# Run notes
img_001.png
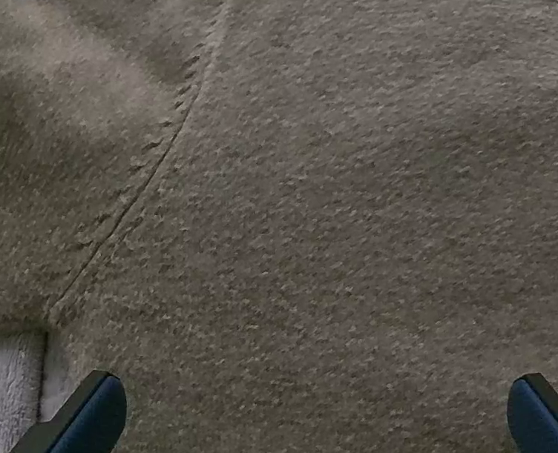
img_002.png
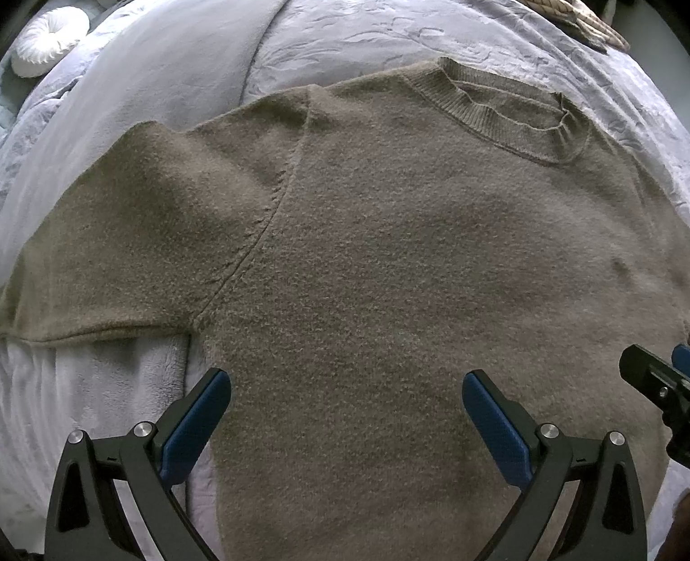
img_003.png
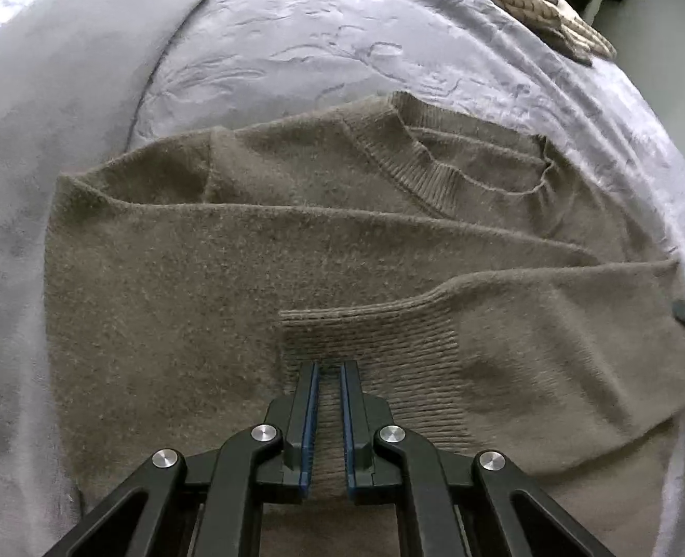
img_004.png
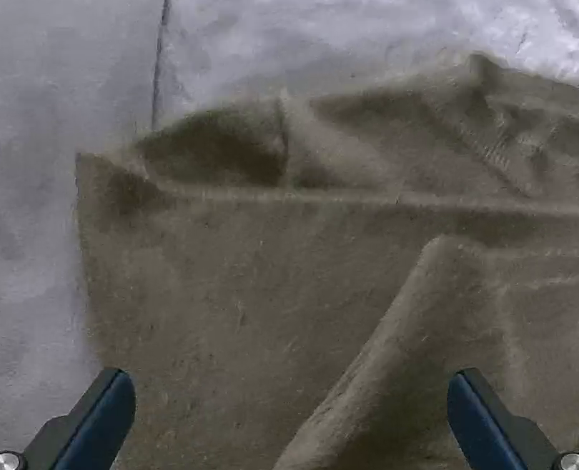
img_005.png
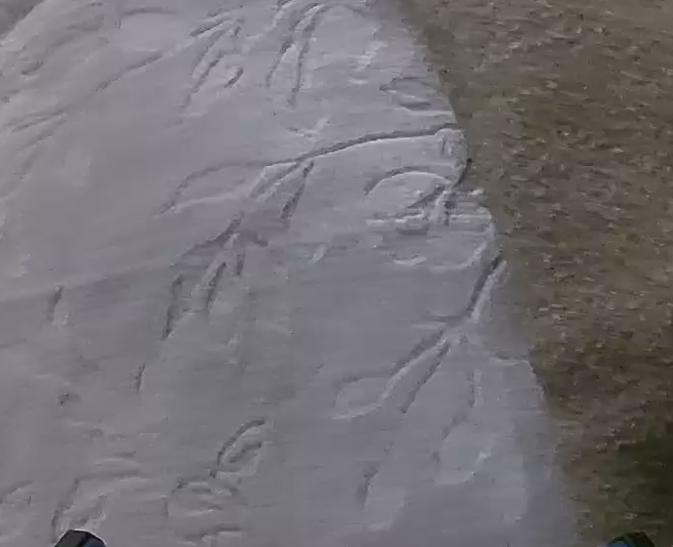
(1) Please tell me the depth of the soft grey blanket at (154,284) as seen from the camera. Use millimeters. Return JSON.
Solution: {"estimate_mm": 146}
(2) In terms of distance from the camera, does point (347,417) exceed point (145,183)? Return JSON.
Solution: {"estimate": false}
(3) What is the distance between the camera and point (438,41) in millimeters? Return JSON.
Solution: {"estimate_mm": 156}
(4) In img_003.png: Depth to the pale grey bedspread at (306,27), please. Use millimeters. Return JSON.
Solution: {"estimate_mm": 200}
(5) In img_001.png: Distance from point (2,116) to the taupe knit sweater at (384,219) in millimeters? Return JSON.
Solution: {"estimate_mm": 117}
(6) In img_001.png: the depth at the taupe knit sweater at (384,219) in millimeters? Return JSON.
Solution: {"estimate_mm": 115}
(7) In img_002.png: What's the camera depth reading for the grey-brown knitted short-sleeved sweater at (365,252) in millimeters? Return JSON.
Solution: {"estimate_mm": 122}
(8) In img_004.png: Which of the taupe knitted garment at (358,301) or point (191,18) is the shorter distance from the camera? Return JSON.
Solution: {"estimate": "taupe knitted garment at (358,301)"}
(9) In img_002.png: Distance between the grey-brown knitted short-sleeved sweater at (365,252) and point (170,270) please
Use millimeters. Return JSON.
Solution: {"estimate_mm": 98}
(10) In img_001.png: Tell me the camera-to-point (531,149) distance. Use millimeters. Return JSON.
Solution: {"estimate_mm": 111}
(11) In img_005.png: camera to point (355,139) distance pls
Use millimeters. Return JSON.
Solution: {"estimate_mm": 157}
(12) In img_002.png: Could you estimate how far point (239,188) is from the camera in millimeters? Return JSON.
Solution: {"estimate_mm": 128}
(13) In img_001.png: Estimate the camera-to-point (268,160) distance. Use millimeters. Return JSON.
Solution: {"estimate_mm": 122}
